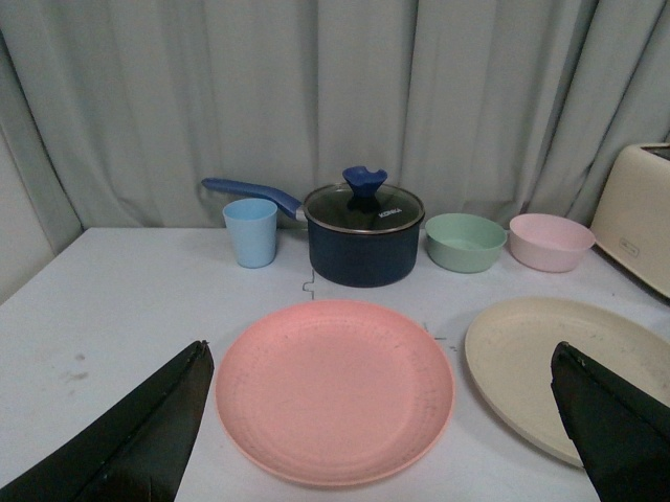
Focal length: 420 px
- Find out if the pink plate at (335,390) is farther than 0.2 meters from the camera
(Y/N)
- Y
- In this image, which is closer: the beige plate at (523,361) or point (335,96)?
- The beige plate at (523,361)
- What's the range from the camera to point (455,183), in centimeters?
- 65.0 centimeters
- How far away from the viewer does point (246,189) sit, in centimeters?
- 62.8 centimeters
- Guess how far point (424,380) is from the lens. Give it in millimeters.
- 427 millimeters
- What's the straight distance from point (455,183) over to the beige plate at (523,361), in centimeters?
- 30.7 centimeters
